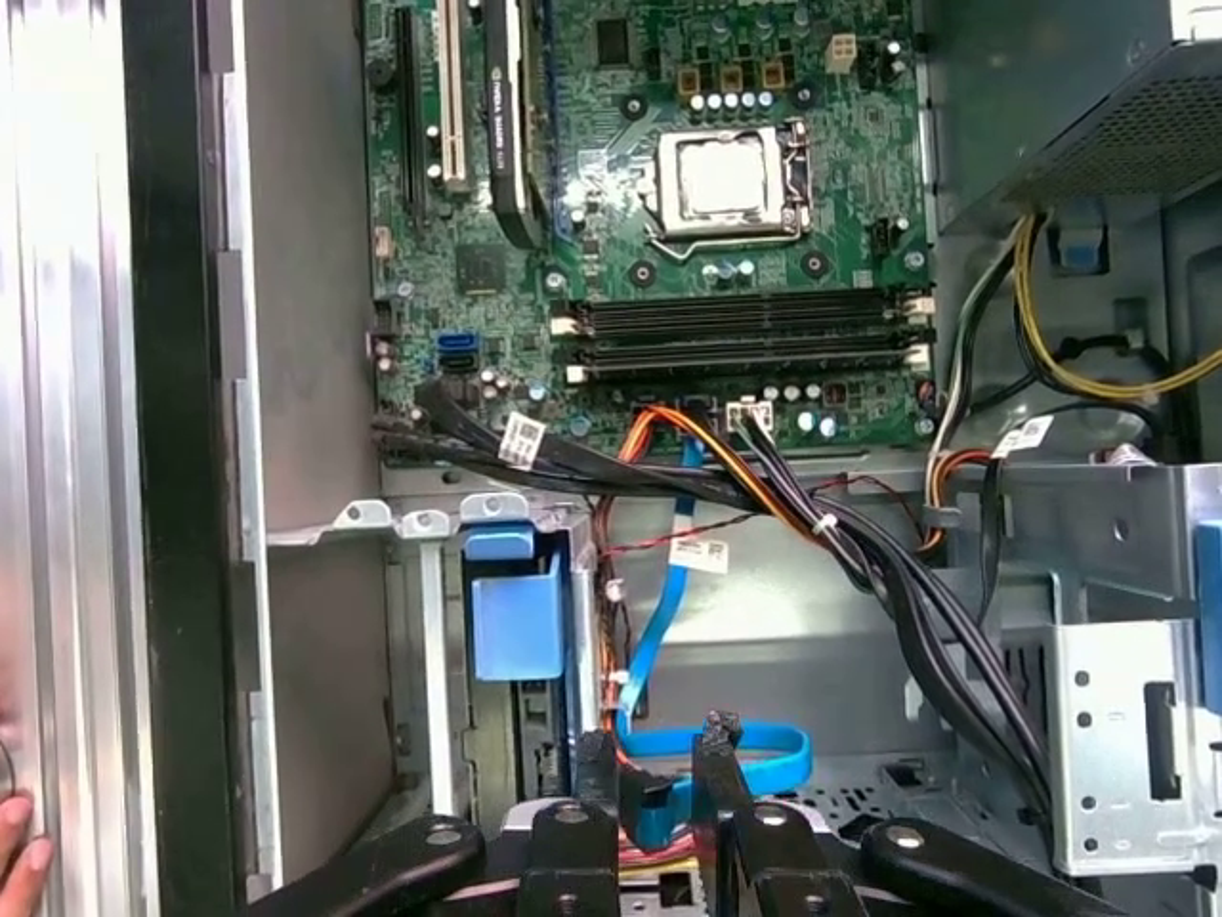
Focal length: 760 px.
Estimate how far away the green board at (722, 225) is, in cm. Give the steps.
Actual size ~ 24.2 cm
Edges: (373, 225), (925, 225)
Apparent size = 925 - 373 = 552 px
Depth = focal length * actual size / apparent size = 760 * 24.2 / 552 = 33.3 cm
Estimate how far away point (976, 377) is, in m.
0.332
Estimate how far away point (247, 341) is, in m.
0.183
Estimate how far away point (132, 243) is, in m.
0.178
